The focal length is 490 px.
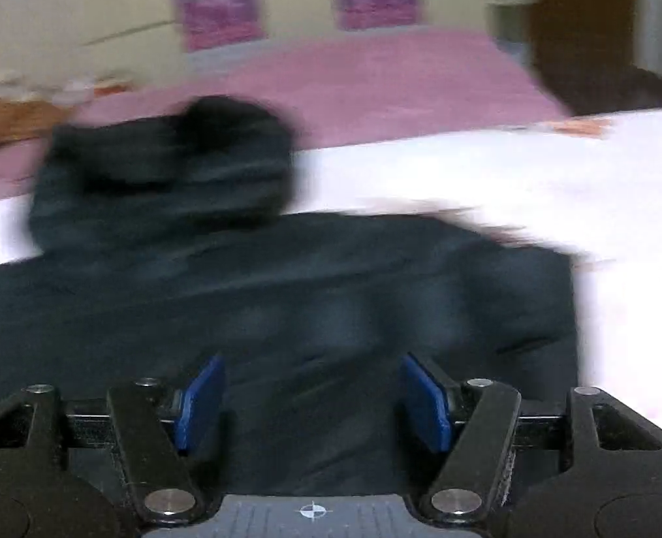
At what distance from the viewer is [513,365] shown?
0.711 ft

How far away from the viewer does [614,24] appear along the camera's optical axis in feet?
7.988

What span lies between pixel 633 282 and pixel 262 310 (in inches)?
9.34

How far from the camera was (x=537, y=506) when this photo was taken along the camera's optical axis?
5.9cm

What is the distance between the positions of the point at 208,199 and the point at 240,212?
2.6cm

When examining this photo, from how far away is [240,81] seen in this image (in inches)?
61.32

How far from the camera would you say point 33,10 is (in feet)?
5.522

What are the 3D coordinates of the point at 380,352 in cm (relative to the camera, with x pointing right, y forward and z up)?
(2.5, 24.5, -4.3)

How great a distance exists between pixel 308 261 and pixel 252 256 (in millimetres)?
41

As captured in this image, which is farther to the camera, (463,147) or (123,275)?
(463,147)

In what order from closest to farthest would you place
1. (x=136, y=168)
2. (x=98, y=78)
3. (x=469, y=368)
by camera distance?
1. (x=469, y=368)
2. (x=136, y=168)
3. (x=98, y=78)

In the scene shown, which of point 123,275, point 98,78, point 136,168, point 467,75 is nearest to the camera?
point 123,275

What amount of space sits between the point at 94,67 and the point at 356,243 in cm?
244.3

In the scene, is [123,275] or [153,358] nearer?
[153,358]

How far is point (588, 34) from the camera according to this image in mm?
2486

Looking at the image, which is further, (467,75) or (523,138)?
(467,75)

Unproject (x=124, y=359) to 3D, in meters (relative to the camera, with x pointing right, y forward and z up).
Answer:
(-0.120, 0.263, -0.054)

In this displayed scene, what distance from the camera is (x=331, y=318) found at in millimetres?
270

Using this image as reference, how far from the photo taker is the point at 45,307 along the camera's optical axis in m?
0.306

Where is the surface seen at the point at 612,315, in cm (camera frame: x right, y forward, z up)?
(16.9, 25.8, -2.9)

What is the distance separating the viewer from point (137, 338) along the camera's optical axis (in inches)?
10.88

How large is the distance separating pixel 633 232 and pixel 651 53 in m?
3.291

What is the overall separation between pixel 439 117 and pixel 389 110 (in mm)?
140
